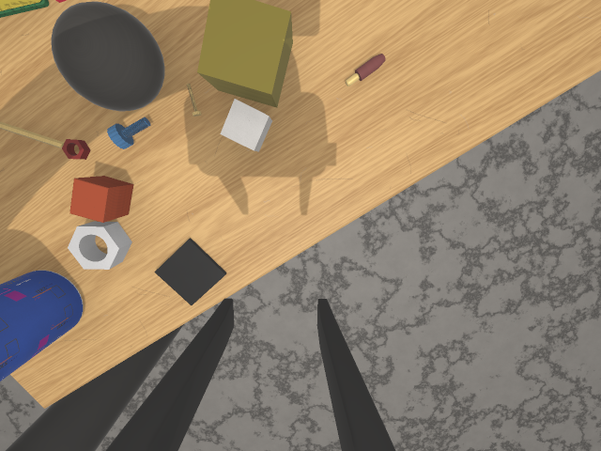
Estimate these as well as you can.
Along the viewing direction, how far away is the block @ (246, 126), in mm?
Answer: 220
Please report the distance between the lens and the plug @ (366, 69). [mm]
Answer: 229
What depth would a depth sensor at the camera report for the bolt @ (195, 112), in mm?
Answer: 238
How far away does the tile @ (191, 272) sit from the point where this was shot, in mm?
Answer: 271
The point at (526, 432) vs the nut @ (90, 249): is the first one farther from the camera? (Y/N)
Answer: Y
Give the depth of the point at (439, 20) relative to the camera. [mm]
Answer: 230
